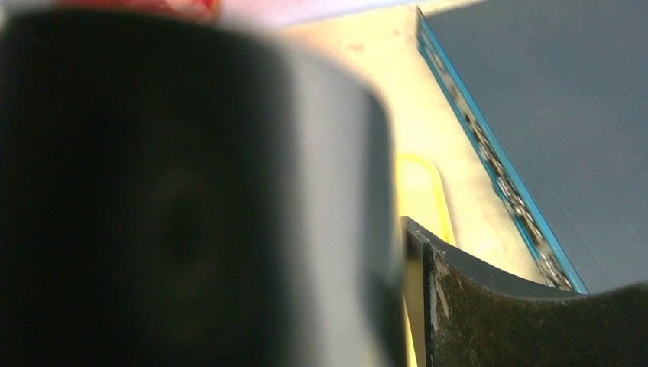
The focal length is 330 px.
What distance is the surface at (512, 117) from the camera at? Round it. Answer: about 29cm
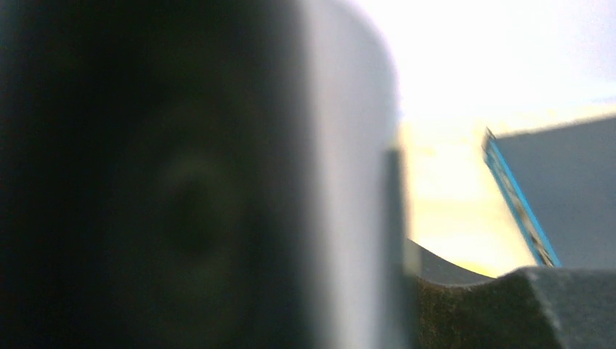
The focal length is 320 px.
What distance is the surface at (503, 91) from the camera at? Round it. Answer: about 49cm
